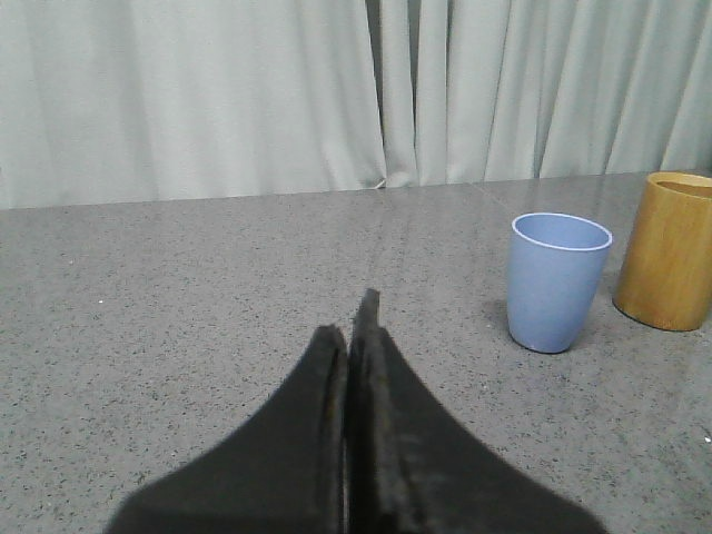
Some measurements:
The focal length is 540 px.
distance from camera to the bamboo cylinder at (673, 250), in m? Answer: The depth is 0.484 metres.
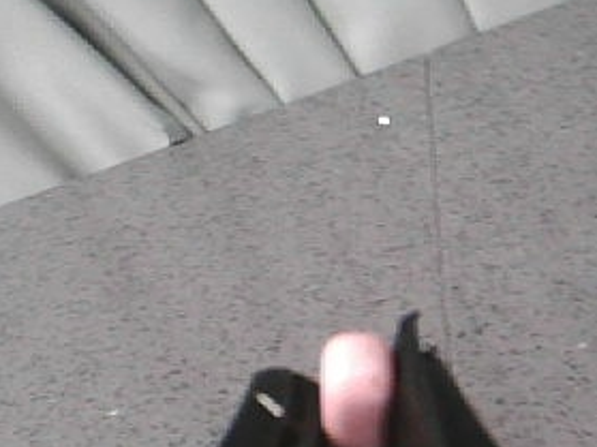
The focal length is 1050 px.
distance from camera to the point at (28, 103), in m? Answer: The depth is 0.629 metres.
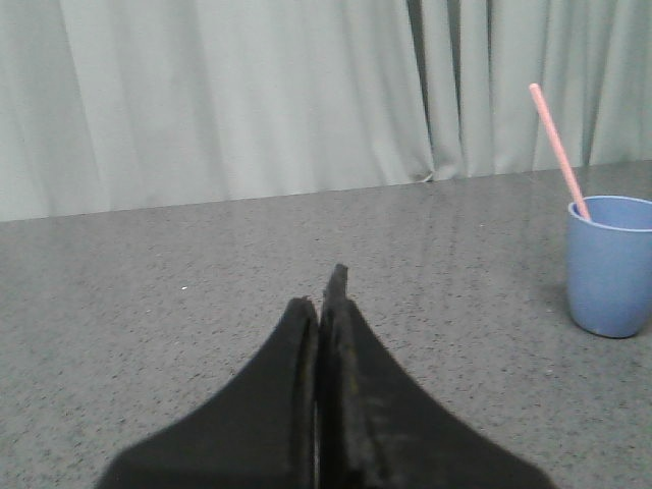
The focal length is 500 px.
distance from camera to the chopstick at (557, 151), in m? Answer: The depth is 0.433 metres.
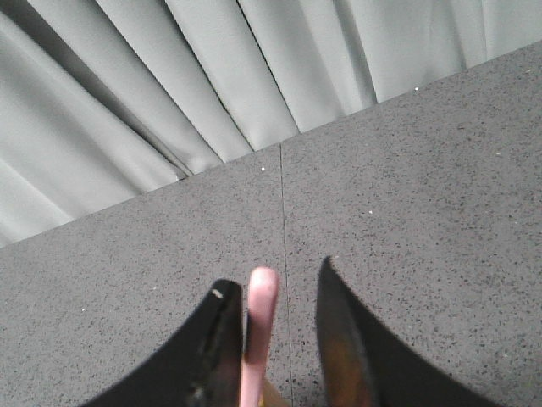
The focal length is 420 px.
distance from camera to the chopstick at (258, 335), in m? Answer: The depth is 0.108 metres.
